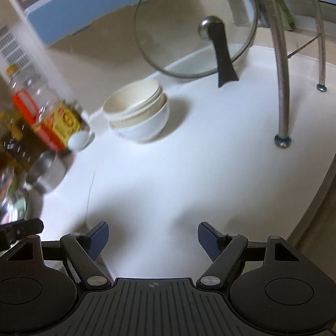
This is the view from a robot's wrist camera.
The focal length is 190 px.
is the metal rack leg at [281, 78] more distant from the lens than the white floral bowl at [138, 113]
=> no
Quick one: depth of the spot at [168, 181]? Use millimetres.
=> approximately 301mm
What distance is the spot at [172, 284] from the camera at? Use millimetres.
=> approximately 54mm
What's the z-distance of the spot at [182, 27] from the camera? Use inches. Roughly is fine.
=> approximately 18in
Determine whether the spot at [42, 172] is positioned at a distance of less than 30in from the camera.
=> yes
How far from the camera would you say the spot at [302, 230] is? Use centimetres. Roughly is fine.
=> approximately 18cm
